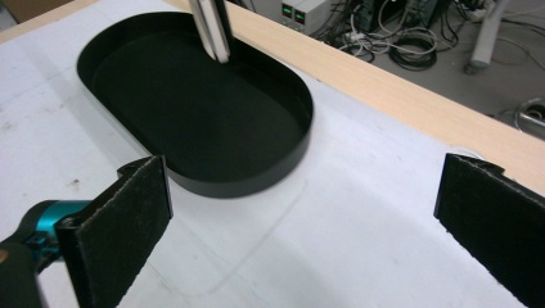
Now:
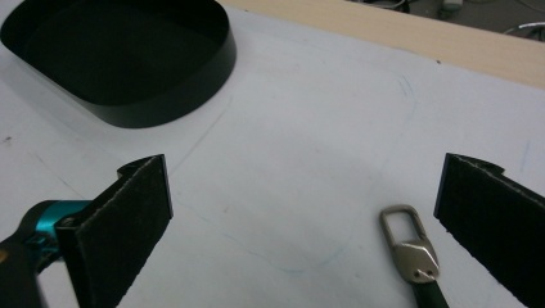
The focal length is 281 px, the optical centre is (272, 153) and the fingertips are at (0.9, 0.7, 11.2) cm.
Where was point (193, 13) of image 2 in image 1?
[267, 74]
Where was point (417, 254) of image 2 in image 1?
out of view
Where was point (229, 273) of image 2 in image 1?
out of view
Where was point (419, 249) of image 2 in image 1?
out of view
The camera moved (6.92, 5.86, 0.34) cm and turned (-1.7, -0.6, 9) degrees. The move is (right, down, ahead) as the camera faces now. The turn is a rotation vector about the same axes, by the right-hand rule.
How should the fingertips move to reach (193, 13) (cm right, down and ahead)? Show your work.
In image 1: (267, 74)
Lens distortion: small
With the camera's turn undone = (267, 74) rotated by (1.7, 0.6, -9) degrees = (257, 67)
Parallax in x = 257 - 193 = 64 px
Pixels from centre = 257 - 272 = -15 px
Depth = (focal length × move right - pixels from centre × move ahead) / parallax = (281 × 6.92 - (-15) × 0.34) / 64 = (1944.52 - (-5.1)) / 64 = 1949.62 / 64 = 30.5 cm
Right of the camera ≈ -8.6 cm
Down from the camera ≈ -15.4 cm
Offset = (right, down, depth) - fingertips = (-8.6, -15.4, 30.5) - (0.9, 0.7, 11.2) = (-9.5, -16.1, 19.3) cm
Between the fingers? no
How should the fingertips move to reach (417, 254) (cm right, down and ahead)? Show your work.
In image 1: out of view, so can't triangulate
Depth by eye ≈ 14.6 cm
Right of the camera = (x - centre x) × depth / focal length = (417 - 272) × 14.6 / 281 = 7.5 cm
Down from the camera = (y - centre y) × depth / focal length = (254 - 153) × 14.6 / 281 = 5.2 cm
Offset = (right, down, depth) - fingertips = (7.5, 5.2, 14.6) - (0.9, 0.7, 11.2) = (6.6, 4.5, 3.4) cm
Between the fingers? no
